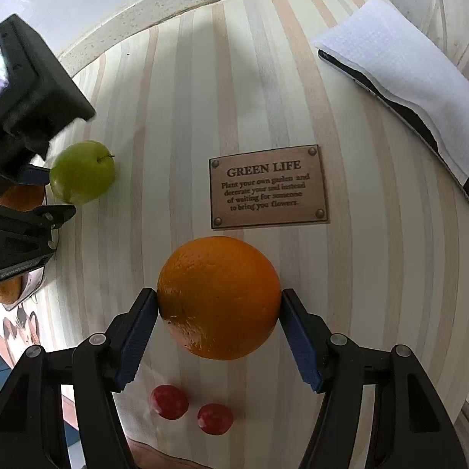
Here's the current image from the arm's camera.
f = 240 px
For the orange, the width is 5.9cm.
Comparing how far the orange and the brown plaque are from the camera, the nearer is the orange.
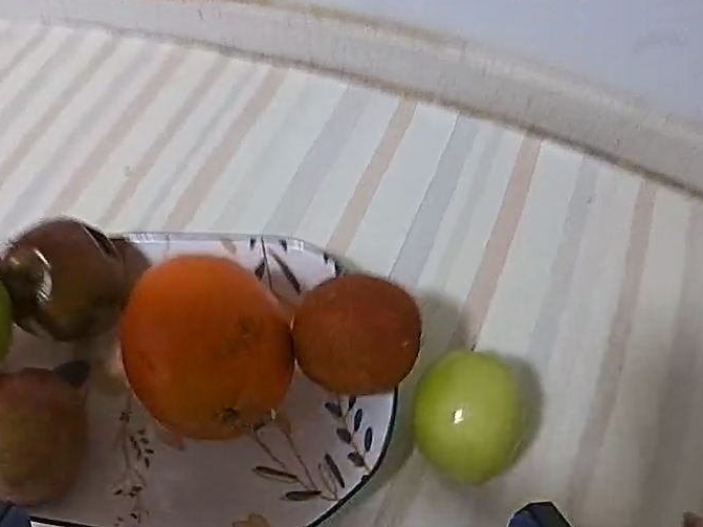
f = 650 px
For the dark orange, the width is 5.5cm.
